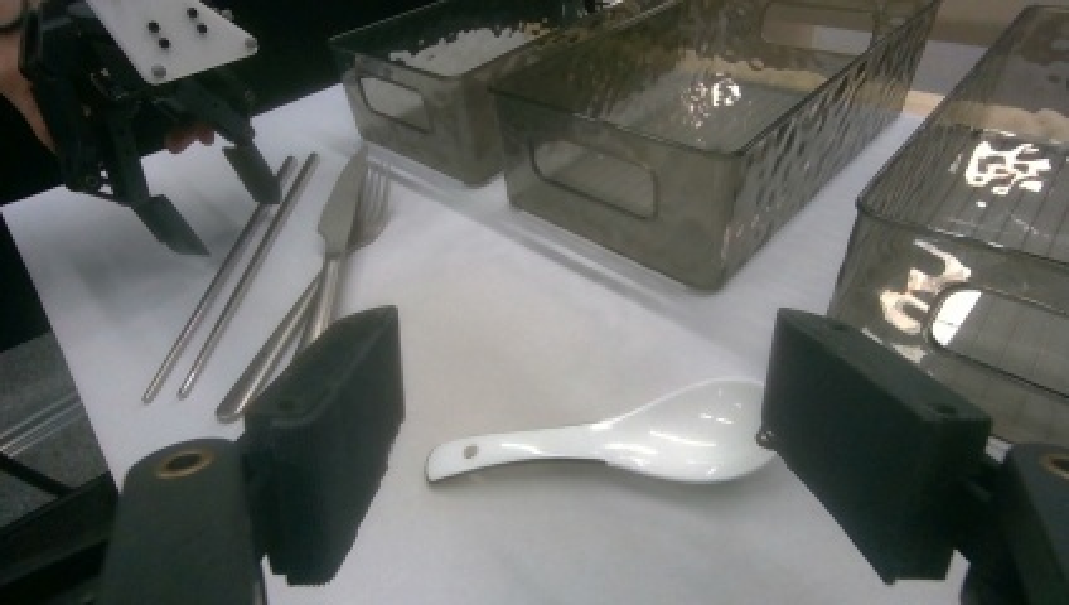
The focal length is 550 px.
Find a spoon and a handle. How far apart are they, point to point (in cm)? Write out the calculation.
Spoon: at (681, 439), depth ≈ 21.5 cm
Handle: at (477, 452), depth ≈ 21.3 cm
Gap across the image ≈ 8.0 cm
Depth gap = 21.5 - 21.3 = 0.2 cm
Straight-line distance = √(gap across the image² + depth gap²) = √(8.0² + 0.2²) = 8.0 cm
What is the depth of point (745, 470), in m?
0.20
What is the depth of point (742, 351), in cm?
24.6
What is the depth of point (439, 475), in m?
0.21
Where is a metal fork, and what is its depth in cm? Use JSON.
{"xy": [371, 213], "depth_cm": 36.1}
